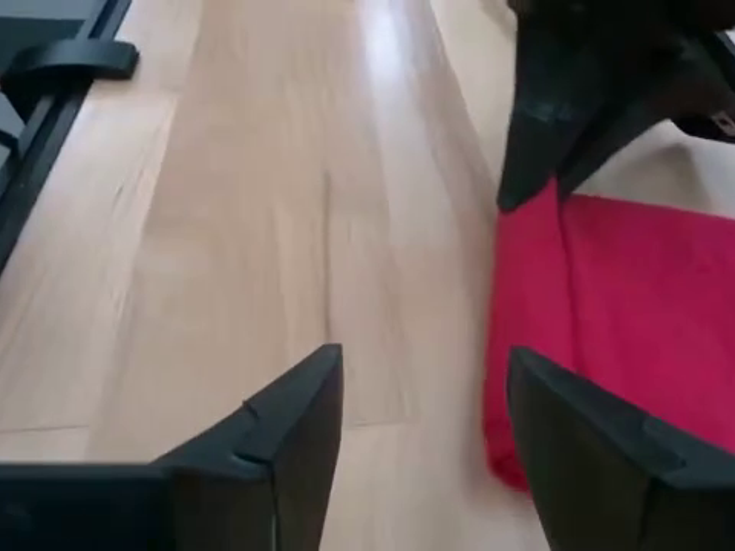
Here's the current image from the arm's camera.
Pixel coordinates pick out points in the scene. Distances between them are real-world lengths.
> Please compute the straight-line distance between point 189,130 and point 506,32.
Around 19.6 cm
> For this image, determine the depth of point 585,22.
Around 16.3 cm
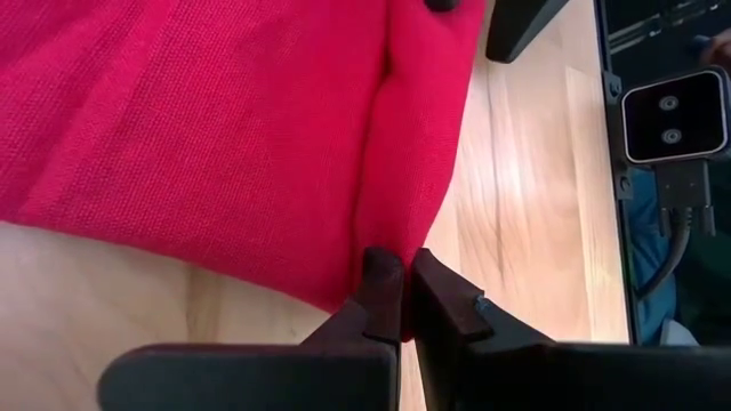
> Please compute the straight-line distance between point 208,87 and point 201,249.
Around 4.0 cm
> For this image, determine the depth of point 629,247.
Around 22.8 cm
